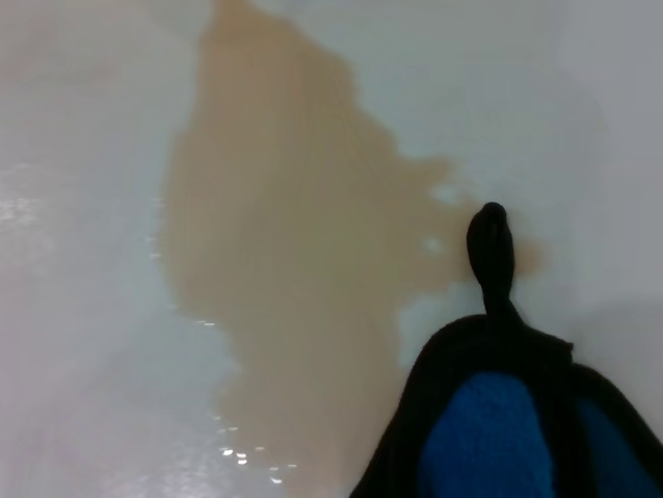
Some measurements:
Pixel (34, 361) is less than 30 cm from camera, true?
Yes
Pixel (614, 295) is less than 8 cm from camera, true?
No
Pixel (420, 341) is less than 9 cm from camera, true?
No
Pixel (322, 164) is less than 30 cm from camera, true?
Yes
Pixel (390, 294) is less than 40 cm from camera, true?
Yes
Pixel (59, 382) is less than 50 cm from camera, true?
Yes
